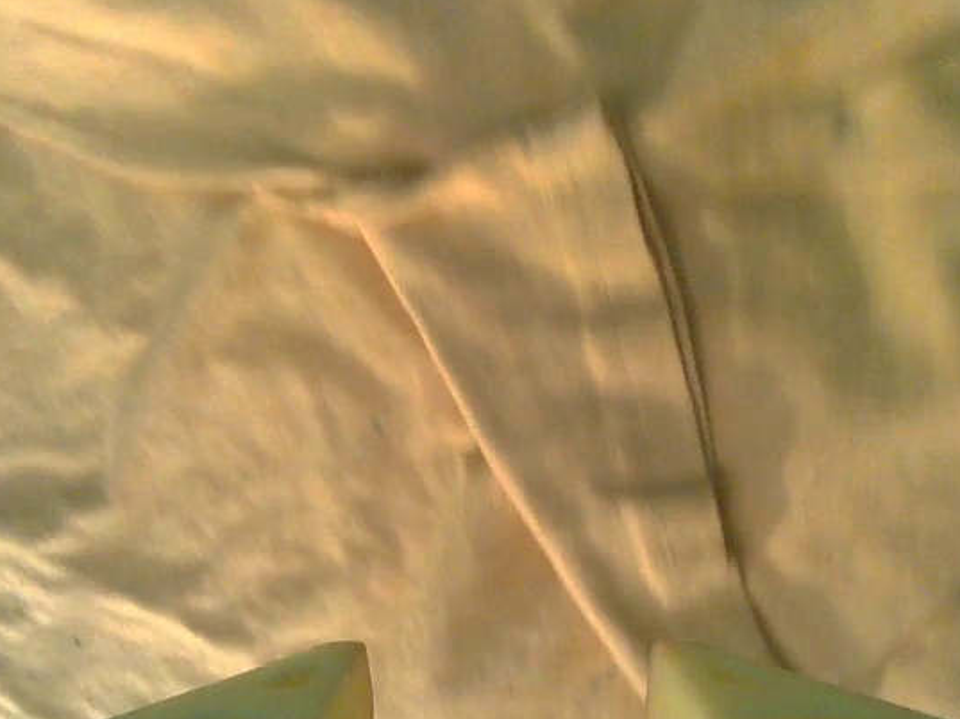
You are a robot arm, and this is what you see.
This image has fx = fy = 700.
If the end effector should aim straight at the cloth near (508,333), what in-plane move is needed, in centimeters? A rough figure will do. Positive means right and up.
[0, 1]
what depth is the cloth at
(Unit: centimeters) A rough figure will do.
19
